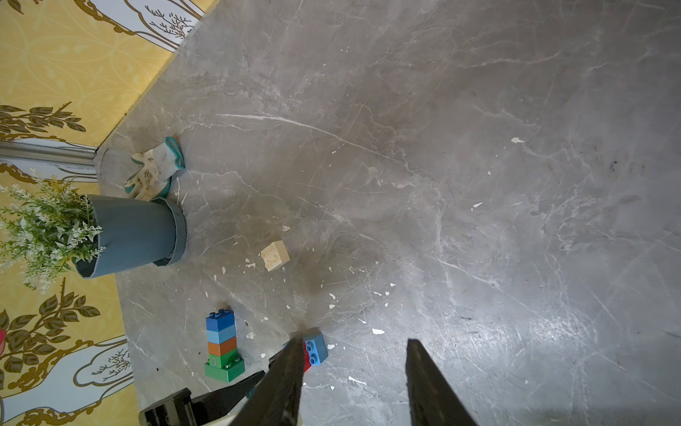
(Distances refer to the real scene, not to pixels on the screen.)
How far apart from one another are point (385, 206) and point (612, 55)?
239mm

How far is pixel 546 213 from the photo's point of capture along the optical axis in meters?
0.226

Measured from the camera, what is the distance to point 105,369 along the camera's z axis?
0.640 meters

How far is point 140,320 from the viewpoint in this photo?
24.00 inches

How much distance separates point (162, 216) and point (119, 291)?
1.118 feet

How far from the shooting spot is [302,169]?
36.7 cm

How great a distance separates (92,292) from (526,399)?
0.948 meters

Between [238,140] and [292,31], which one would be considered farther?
[238,140]

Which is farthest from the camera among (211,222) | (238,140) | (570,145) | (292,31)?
(211,222)

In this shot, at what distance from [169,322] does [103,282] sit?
0.313 m

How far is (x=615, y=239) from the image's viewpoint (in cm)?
20.3

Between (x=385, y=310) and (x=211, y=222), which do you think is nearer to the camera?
(x=385, y=310)

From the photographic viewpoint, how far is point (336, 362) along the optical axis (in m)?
0.339

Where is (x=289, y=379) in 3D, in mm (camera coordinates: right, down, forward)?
(-16, 50, 79)

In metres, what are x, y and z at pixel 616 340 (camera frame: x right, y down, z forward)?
(0.244, 0.105, 0.203)

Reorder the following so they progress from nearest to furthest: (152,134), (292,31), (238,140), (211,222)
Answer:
(292,31), (238,140), (211,222), (152,134)

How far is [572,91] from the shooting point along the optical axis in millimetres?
217

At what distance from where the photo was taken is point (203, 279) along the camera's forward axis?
484 millimetres

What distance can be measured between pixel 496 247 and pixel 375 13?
303mm

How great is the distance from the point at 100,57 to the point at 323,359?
70.1 cm

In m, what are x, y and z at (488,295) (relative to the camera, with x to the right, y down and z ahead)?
(0.156, 0.081, 0.250)

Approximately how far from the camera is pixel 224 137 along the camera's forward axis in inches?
17.77
